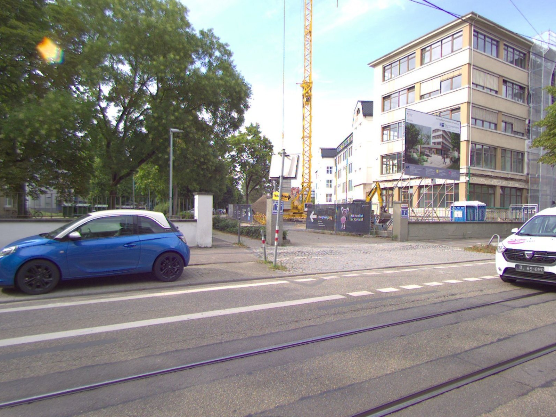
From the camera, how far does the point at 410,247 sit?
14416 millimetres

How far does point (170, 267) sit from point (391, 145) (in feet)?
135

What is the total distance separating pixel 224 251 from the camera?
37.3 feet

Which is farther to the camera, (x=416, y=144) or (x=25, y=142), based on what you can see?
(x=416, y=144)

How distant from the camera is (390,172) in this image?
144ft

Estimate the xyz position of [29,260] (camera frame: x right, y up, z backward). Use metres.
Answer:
(-4.41, -0.89, -6.05)

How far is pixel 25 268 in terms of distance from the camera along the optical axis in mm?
6226

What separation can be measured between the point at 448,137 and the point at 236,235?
14.1 meters

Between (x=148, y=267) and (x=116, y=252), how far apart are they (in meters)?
0.72

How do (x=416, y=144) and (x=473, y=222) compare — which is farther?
(x=473, y=222)

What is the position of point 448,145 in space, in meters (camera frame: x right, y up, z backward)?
(10.26, 3.62, -20.67)

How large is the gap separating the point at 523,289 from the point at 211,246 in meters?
8.93

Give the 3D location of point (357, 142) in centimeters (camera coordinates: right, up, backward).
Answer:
(1409, 1124, -6113)

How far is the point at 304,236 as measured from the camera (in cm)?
1742

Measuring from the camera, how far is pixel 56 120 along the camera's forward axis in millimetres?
14712

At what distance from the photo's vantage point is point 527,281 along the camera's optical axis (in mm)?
7610

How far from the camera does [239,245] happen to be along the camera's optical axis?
41.5 ft

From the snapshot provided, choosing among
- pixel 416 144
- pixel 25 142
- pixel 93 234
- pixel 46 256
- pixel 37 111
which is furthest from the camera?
pixel 416 144

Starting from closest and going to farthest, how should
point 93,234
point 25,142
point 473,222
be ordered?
point 93,234 < point 25,142 < point 473,222

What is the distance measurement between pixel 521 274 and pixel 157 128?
17159mm

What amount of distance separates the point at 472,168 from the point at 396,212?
24.0 m

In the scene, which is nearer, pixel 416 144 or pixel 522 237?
pixel 522 237

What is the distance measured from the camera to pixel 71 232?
6.21m
